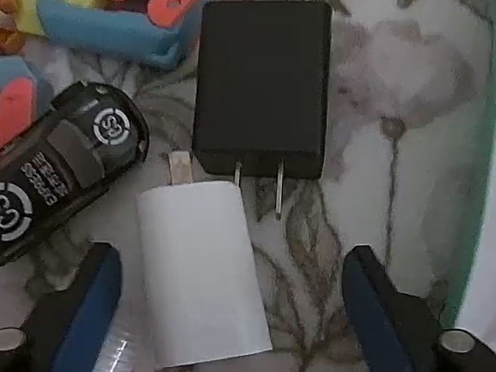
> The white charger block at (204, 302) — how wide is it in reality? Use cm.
Approximately 2.5 cm.
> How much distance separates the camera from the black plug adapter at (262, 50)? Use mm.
Approximately 134 mm.
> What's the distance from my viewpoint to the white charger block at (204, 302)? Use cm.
Approximately 9.3 cm.
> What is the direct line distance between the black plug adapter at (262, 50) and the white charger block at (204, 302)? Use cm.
Approximately 7.5 cm.
